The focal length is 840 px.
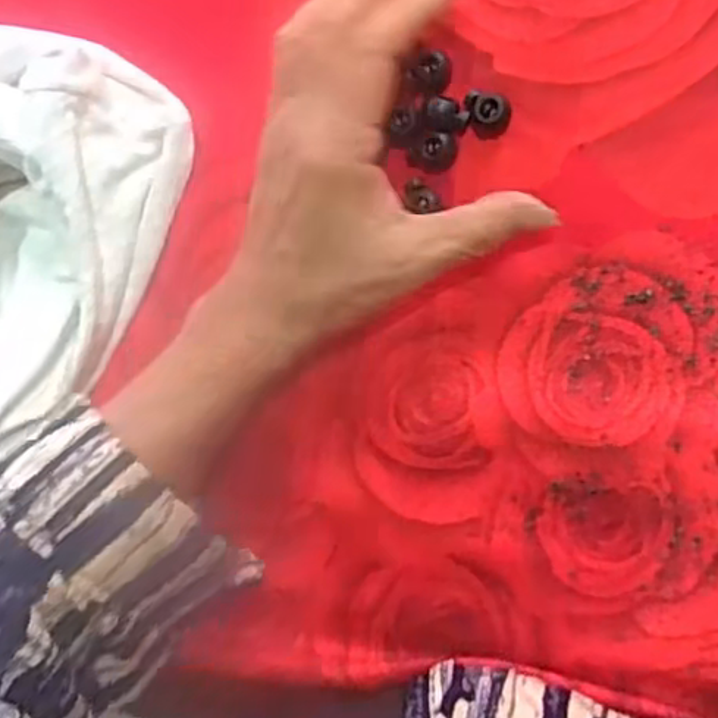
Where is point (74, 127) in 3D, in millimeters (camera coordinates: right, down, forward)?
(-108, -93, 352)

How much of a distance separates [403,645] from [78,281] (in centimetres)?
19.1

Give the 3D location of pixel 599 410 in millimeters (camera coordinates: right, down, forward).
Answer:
(92, 19, 319)

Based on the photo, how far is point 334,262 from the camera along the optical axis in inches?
12.10

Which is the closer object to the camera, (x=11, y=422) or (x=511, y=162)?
(x=511, y=162)

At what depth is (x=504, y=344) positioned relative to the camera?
0.333 m

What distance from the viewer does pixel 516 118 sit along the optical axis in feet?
1.047

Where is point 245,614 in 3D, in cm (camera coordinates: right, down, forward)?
(-3.9, 9.6, 37.6)

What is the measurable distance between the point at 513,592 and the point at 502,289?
0.114 m

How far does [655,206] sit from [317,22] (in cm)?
14.5

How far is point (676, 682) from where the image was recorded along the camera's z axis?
31.5 centimetres

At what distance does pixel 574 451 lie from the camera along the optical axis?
1.063 ft

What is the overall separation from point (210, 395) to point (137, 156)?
11.2 centimetres

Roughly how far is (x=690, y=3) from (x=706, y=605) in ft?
0.735

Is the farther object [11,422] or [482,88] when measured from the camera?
[11,422]

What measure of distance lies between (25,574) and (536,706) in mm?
171

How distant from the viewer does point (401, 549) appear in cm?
35.2

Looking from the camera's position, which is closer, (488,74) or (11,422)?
(488,74)

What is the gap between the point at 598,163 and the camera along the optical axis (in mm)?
311

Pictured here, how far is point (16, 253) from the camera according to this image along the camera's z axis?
38.8cm

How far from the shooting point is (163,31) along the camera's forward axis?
386 millimetres
